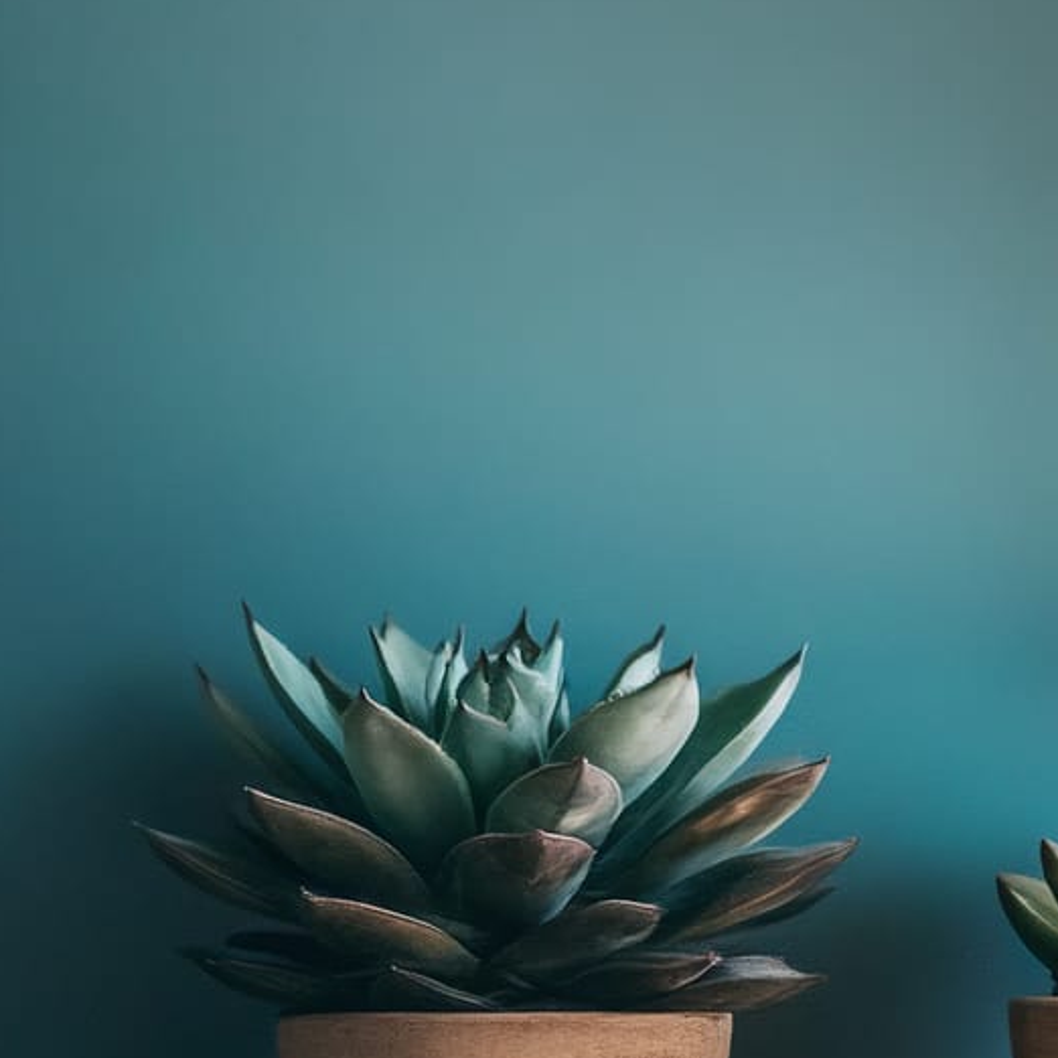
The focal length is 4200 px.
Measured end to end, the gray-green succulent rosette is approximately 16.0 cm.
